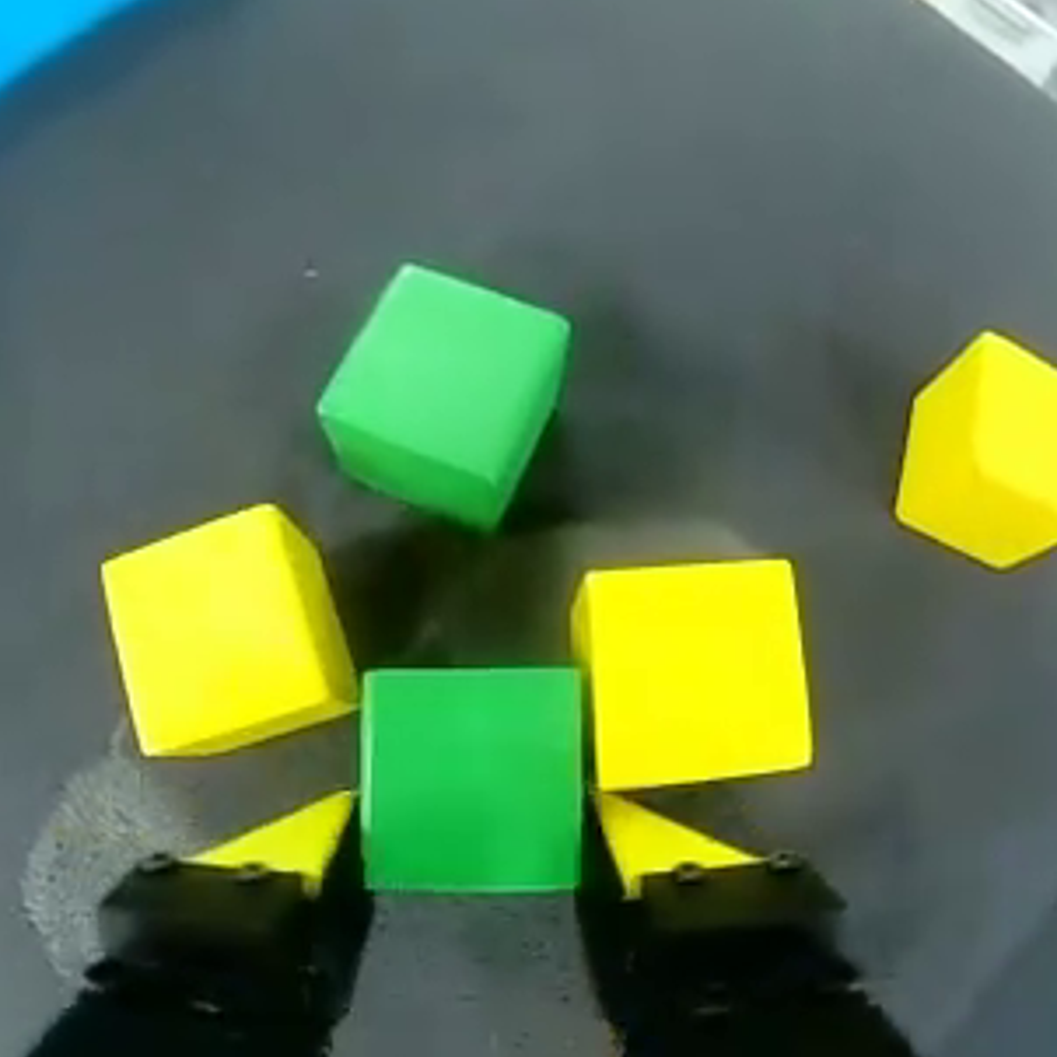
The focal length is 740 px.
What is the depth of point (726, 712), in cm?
9.2
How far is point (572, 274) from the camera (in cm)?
14.1
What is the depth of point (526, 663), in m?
0.123
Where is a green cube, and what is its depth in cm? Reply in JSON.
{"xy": [470, 782], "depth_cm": 9.1}
